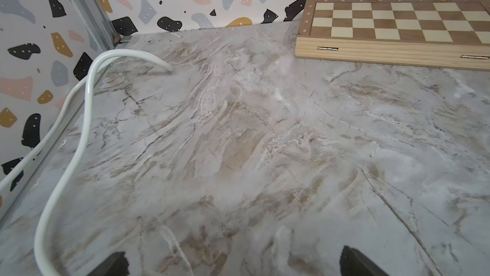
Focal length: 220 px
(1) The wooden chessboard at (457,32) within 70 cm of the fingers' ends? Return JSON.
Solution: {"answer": true}
